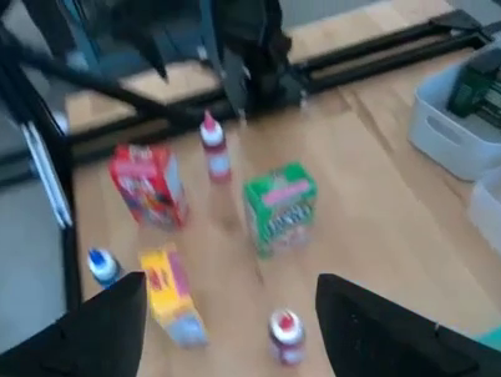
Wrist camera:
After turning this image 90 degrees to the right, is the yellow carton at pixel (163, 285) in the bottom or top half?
top

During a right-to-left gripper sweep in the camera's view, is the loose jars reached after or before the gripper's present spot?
before

